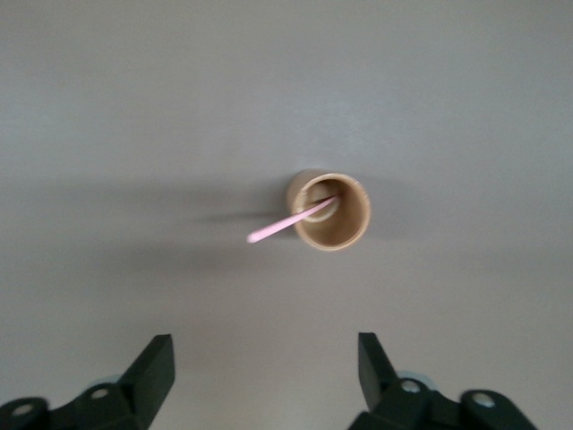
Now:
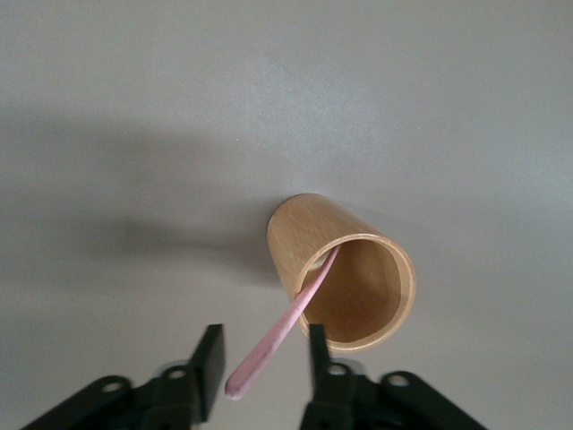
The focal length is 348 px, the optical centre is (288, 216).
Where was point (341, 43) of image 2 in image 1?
[312, 67]
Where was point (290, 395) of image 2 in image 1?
[324, 321]
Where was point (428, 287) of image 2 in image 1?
[414, 226]
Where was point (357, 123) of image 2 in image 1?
[334, 116]
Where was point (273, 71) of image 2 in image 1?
[271, 94]
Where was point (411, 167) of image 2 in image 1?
[379, 139]
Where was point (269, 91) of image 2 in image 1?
[270, 107]
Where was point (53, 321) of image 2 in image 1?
[159, 277]
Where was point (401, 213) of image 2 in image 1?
[379, 173]
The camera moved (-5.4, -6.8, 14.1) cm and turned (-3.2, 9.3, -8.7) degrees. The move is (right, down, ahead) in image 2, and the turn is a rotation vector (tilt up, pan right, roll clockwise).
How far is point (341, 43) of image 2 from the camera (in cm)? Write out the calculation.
In image 1: (312, 67)
Lens distortion: small
With the camera's turn undone = (312, 67) rotated by (3.2, -9.3, 8.7) degrees = (280, 45)
Disparity in x = 280 − 341 = -61 px
Pixels from centre = 280 − 288 = -8 px
Depth = (focal length × move right − pixels from centre × move ahead) / disparity = (348 × (-5.4) − (-8) × 14.1) / (-61) = (-1879.2 − (-112.8)) / (-61) = -1766.4 / (-61) = 29.0 cm
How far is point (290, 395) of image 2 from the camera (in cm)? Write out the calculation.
In image 1: (324, 321)
Lens distortion: small
With the camera's turn undone = (324, 321) rotated by (3.2, -9.3, 8.7) degrees = (253, 300)
Disparity in y = 300 − 395 = -95 px
Pixels from centre = 300 − 216 = 84 px
Depth = (focal length × move down − pixels from centre × move ahead) / disparity = (348 × (-6.8) − 84 × 14.1) / (-95) = (-2366.4 − 1184.4) / (-95) = -3550.8 / (-95) = 37.4 cm
